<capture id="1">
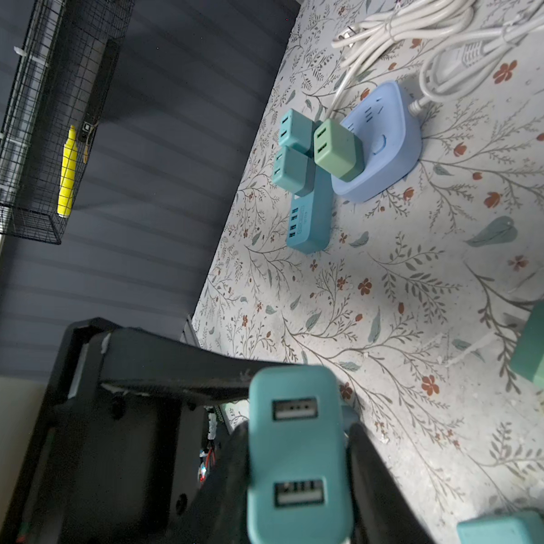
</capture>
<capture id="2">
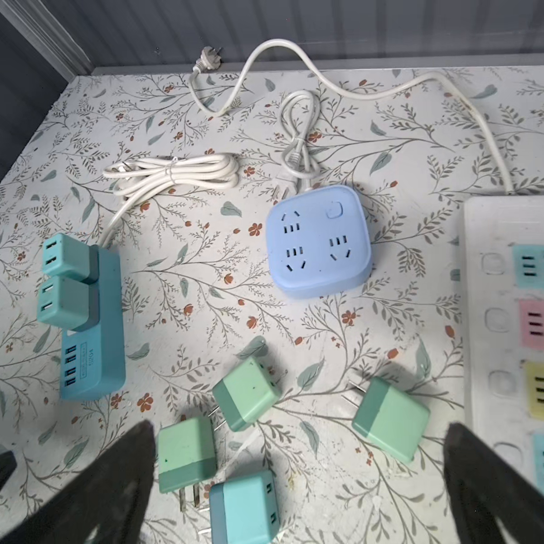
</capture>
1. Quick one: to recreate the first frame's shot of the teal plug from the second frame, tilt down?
Yes.
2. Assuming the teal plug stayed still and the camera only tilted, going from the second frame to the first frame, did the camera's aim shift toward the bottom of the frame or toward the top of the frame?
Toward the bottom of the frame.
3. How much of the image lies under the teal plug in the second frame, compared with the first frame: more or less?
Less.
